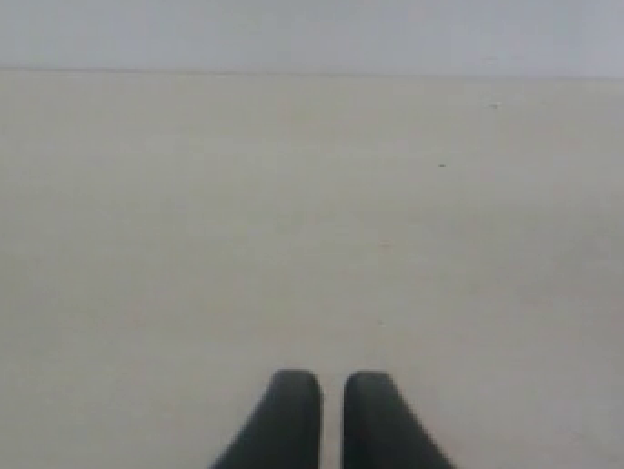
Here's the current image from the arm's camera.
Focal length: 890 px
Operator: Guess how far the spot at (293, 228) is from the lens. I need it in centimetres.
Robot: The camera is separated from the spot at (293, 228) by 51.1 cm.
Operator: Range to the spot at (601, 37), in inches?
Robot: In this image, the depth of the spot at (601, 37) is roughly 25.9 in.
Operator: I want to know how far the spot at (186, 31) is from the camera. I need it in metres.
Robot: The spot at (186, 31) has a depth from the camera of 0.683 m.
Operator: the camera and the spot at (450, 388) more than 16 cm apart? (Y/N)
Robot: Y
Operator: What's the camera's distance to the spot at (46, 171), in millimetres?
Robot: Measured from the camera, the spot at (46, 171) is 574 mm away.
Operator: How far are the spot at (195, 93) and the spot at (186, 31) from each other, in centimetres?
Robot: A string stretched from the spot at (195, 93) to the spot at (186, 31) would measure 5.0 cm.
